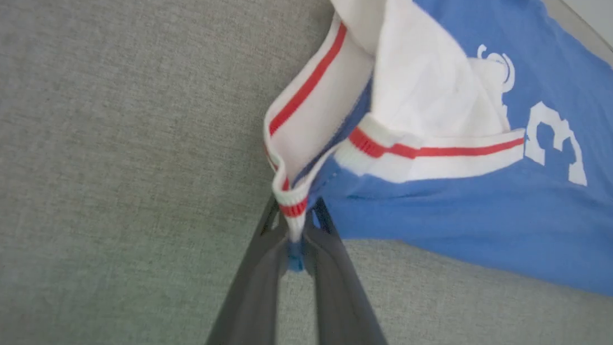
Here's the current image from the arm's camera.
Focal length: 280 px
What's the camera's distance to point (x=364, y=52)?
Roughly 143 millimeters from the viewpoint.
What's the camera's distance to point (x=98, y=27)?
Roughly 109 millimeters from the viewpoint.
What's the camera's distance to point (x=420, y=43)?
Roughly 115 millimeters from the viewpoint.
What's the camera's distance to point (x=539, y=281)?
Roughly 212 millimeters from the viewpoint.
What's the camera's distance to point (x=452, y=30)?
Roughly 192 millimeters from the viewpoint.
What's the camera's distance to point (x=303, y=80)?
Roughly 136 millimeters from the viewpoint.
